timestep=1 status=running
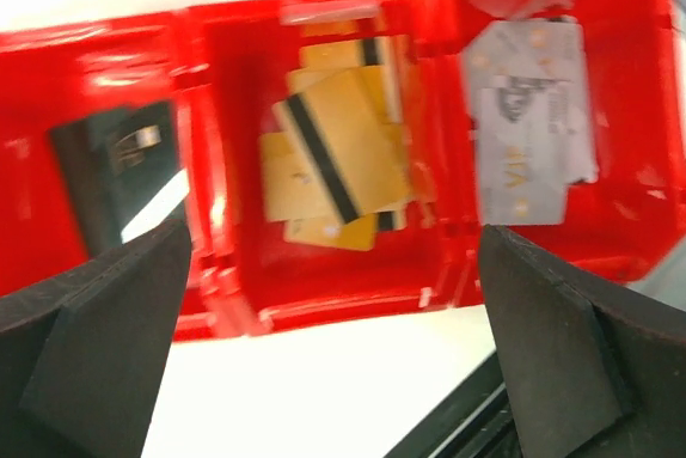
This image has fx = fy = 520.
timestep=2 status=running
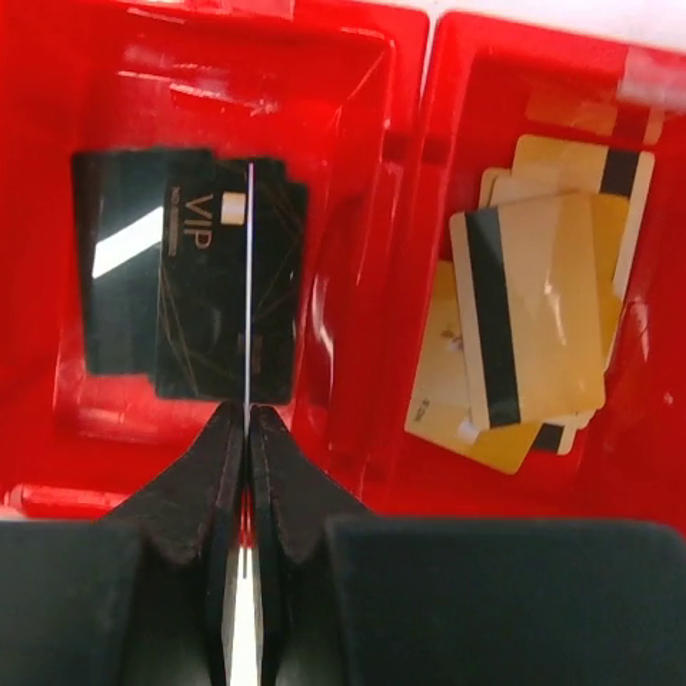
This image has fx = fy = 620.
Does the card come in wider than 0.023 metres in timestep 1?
yep
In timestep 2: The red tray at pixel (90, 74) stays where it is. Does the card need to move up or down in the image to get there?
up
